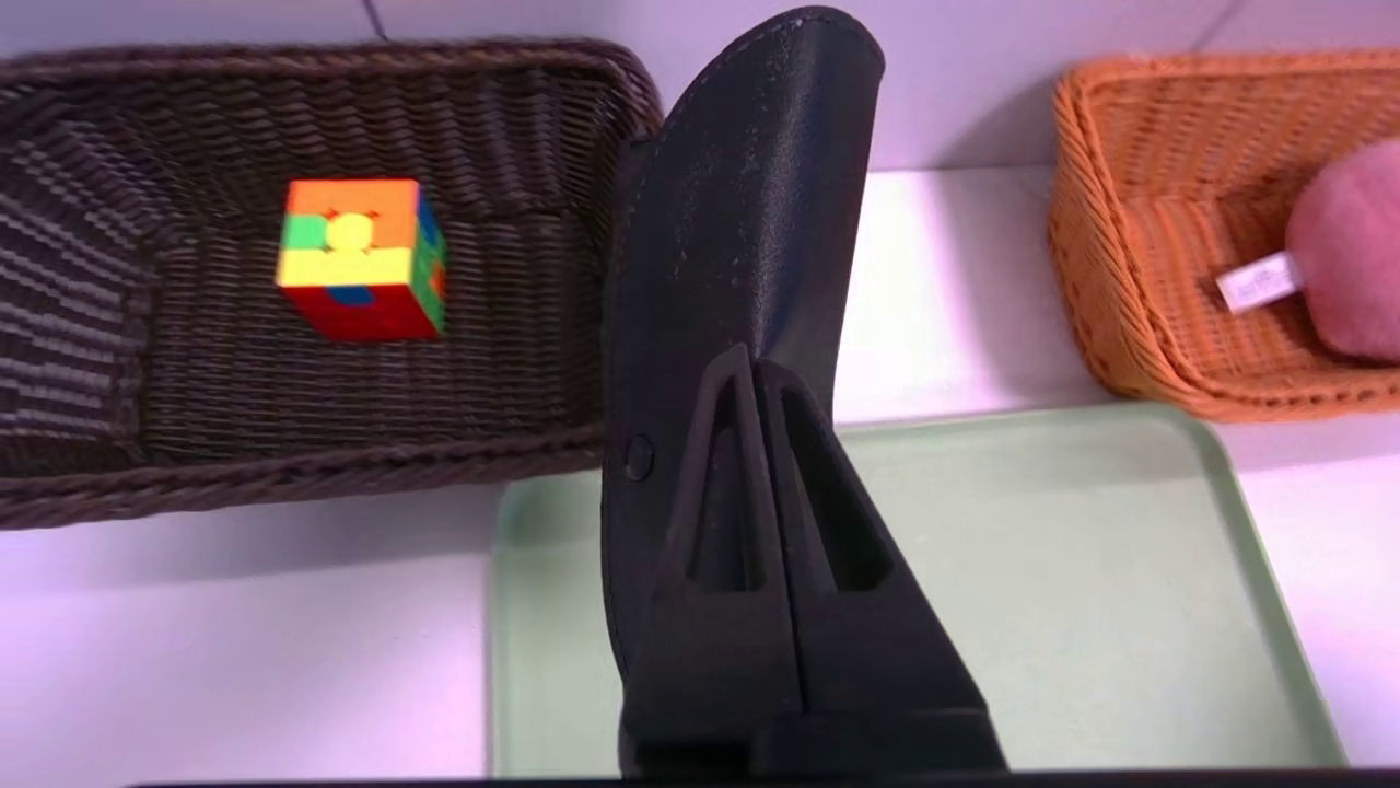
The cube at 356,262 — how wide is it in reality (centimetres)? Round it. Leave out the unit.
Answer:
7
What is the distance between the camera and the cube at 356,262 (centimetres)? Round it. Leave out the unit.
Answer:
30
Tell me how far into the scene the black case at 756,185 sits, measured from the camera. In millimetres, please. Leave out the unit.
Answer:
120
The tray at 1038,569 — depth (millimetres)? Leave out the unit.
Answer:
356
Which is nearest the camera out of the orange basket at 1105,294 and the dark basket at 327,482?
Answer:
dark basket
